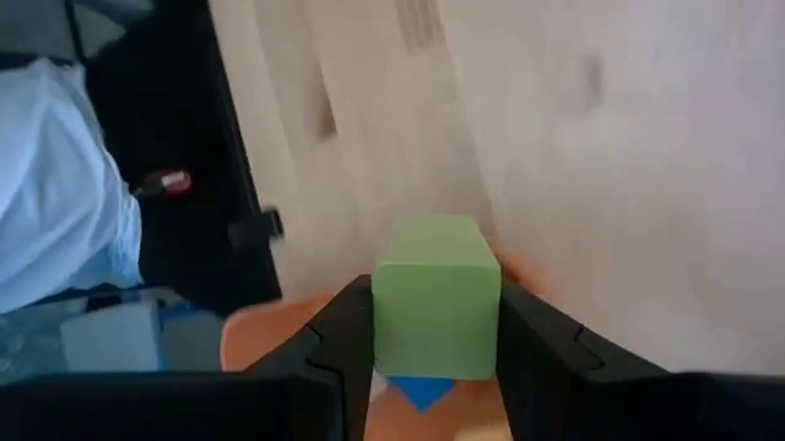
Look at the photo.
<question>how wide would u say the green block is
In cm, please.</question>
<answer>2.9</answer>
<question>If I'm looking through this camera, how far away is the green block in cm?</question>
<answer>8.9</answer>
